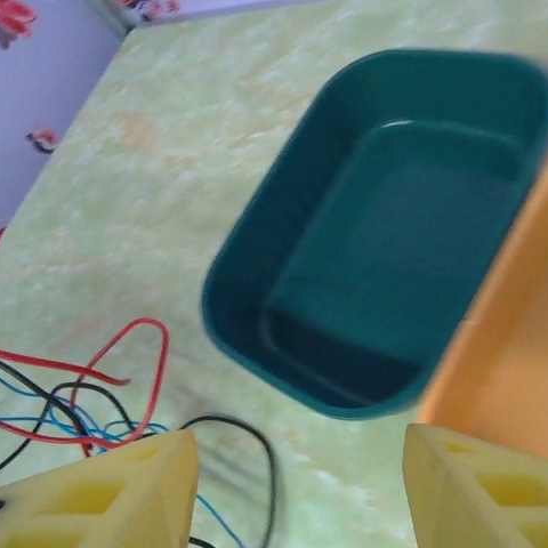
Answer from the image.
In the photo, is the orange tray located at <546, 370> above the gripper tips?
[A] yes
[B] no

A

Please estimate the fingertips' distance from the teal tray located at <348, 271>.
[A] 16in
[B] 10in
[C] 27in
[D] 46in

B

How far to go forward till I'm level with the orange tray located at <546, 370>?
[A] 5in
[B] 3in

A

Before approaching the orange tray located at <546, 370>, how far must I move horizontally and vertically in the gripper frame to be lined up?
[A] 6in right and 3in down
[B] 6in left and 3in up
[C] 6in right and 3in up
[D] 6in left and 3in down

A

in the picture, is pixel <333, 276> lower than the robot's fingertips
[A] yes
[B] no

B

